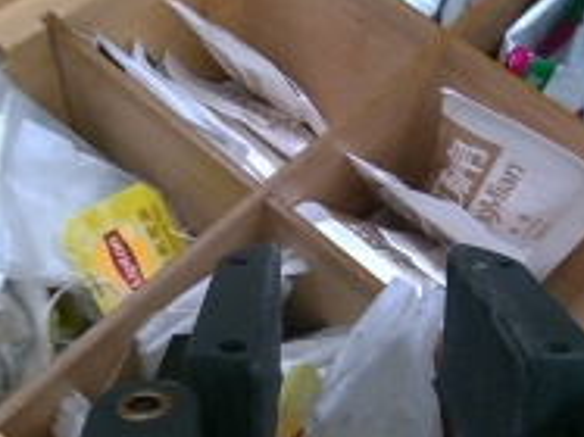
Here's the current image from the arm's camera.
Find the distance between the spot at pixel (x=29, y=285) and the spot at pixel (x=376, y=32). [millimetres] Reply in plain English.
113 mm or so.
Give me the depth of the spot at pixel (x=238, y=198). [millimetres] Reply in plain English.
The camera is 152 mm from the spot at pixel (x=238, y=198).
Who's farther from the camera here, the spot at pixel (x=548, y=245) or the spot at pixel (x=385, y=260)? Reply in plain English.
That's the spot at pixel (x=548, y=245).
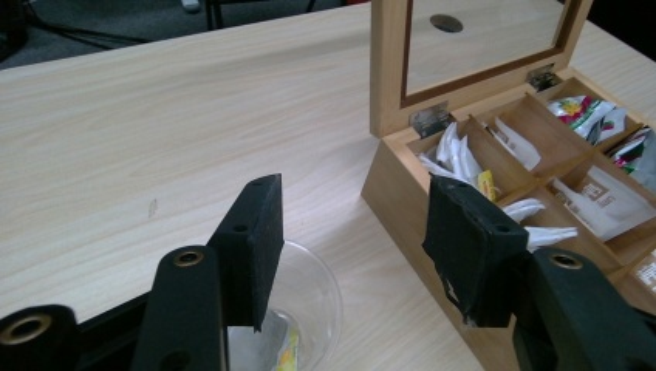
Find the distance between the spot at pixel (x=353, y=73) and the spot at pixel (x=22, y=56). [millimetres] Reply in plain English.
1543 mm or so.
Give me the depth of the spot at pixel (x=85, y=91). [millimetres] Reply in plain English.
The camera is 335 mm from the spot at pixel (x=85, y=91).
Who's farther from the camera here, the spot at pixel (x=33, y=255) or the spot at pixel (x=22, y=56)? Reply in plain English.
That's the spot at pixel (x=22, y=56).
